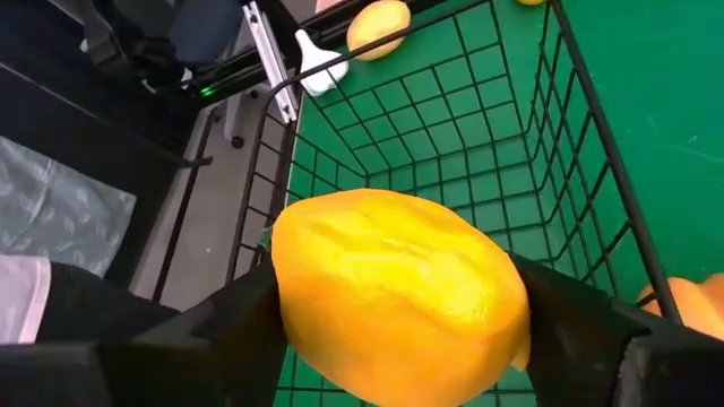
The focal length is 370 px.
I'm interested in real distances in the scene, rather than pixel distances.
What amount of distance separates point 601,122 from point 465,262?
12.7 centimetres

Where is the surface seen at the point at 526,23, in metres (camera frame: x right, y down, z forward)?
(0.163, -0.187, 0.376)

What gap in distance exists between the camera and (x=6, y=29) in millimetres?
1545

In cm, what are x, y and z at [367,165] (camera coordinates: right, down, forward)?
(-0.2, -4.1, 39.1)

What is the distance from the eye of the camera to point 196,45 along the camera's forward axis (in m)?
1.612

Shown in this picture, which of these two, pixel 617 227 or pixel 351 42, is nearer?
pixel 617 227

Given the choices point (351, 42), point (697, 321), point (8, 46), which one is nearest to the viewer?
point (697, 321)

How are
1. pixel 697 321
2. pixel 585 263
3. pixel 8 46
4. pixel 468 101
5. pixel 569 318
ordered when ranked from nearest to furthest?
pixel 569 318
pixel 697 321
pixel 585 263
pixel 468 101
pixel 8 46

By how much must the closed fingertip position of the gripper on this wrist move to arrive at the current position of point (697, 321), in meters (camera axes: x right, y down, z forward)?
(0.137, 0.034, 0.055)

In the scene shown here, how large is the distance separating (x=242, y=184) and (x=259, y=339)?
1.911 metres

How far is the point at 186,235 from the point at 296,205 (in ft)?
6.769

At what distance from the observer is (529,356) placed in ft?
0.286

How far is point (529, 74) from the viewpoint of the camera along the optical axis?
0.347m

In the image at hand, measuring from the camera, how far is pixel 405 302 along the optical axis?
0.247 ft

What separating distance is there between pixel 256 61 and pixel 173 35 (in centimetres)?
157.9

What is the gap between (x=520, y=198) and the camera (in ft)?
0.972

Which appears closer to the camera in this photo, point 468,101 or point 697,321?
point 697,321

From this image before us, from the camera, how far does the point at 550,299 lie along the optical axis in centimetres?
7.9

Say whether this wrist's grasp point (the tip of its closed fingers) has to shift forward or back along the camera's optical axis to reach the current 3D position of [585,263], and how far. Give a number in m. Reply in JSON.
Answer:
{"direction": "forward", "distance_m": 0.144}

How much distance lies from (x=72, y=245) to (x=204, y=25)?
1.185 meters

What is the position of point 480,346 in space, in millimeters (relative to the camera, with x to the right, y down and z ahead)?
(23, 29, 74)

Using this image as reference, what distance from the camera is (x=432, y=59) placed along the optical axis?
1.362 ft

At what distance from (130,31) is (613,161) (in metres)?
0.602

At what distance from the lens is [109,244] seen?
5.977ft

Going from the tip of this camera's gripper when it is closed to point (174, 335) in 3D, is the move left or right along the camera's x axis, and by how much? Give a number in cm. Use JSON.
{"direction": "left", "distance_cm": 4.2}

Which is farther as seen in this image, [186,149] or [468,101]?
[186,149]

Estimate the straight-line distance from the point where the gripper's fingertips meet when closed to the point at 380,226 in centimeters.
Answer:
2.8
